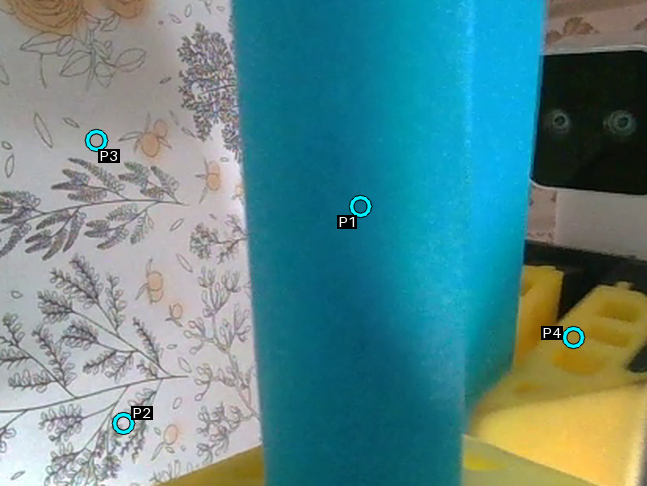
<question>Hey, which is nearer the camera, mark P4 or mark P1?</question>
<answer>Mark P1.</answer>
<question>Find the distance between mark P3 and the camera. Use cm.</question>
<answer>Approximately 24.7 cm.</answer>
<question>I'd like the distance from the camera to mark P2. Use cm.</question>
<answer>Approximately 25.4 cm.</answer>
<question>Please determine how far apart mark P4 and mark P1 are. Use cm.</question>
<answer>Approximately 11.0 cm.</answer>
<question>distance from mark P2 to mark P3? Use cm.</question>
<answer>Approximately 11.5 cm.</answer>
